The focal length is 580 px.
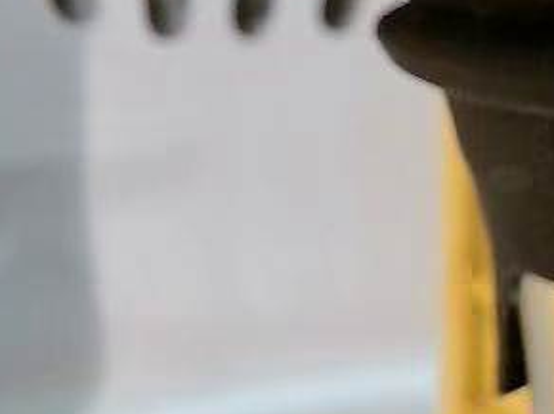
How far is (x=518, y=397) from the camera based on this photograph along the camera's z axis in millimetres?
303

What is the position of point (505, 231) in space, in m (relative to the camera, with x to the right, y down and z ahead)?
(0.031, 0.003, 0.088)

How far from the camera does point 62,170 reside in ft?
2.518

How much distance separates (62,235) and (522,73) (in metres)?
0.794

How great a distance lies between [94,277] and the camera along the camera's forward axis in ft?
2.685

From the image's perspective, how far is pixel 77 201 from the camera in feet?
2.580

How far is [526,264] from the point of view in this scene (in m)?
0.087

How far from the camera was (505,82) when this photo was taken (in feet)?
0.215

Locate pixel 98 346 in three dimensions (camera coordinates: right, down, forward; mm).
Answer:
(-261, 203, 841)

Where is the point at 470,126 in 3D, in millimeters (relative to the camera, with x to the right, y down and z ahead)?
(26, -11, 83)

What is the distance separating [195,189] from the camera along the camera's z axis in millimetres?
862

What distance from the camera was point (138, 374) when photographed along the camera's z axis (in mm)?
878

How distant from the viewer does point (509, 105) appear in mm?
68
